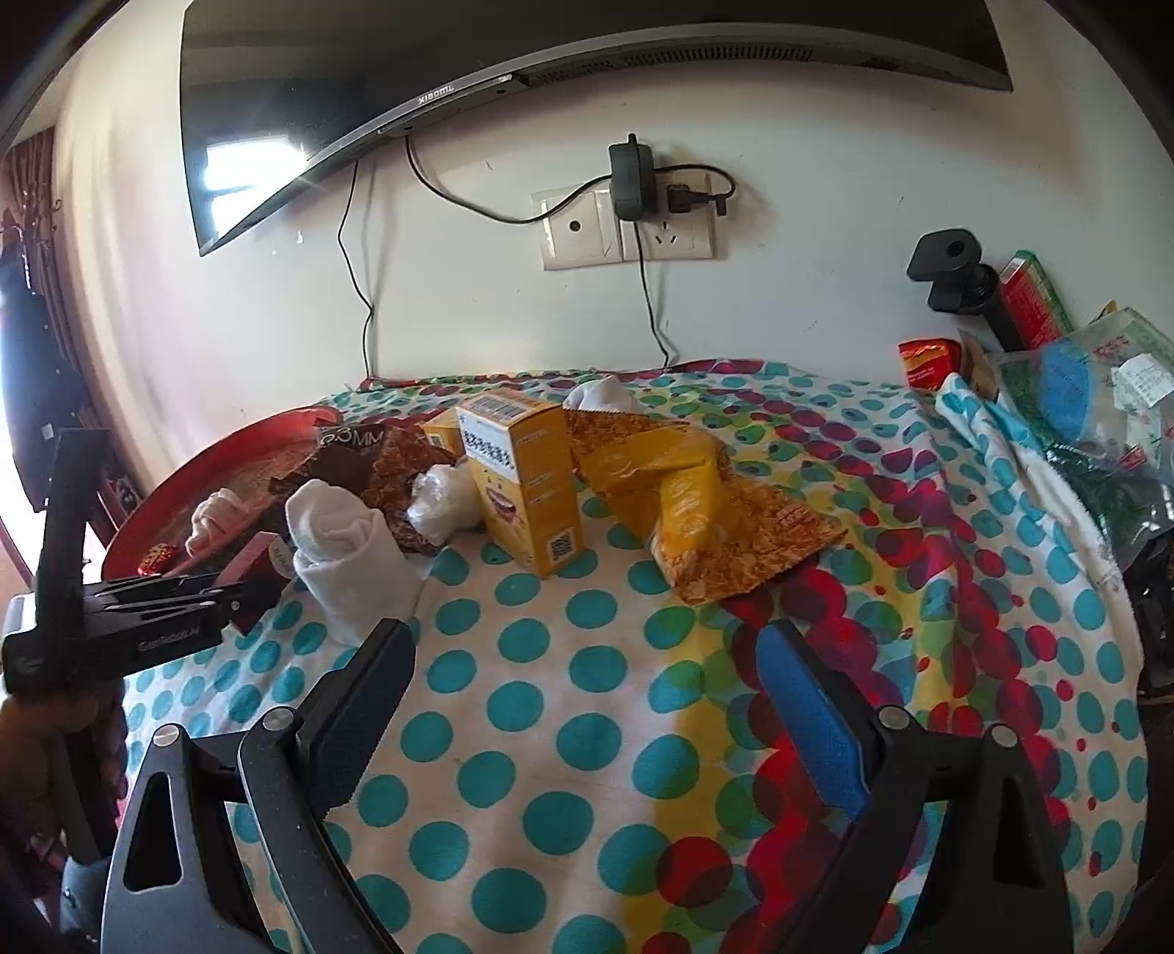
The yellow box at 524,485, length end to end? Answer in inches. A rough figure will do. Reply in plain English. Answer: From one end to the other, the yellow box at 524,485 is roughly 4 inches.
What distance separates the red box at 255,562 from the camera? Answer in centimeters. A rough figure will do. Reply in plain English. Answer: The red box at 255,562 sits 20 centimeters from the camera.
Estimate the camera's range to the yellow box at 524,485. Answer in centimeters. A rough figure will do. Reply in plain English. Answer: The range from the camera to the yellow box at 524,485 is 20 centimeters.
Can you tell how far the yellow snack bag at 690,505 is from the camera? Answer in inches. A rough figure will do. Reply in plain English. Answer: The yellow snack bag at 690,505 appears at a camera distance of 7 inches.
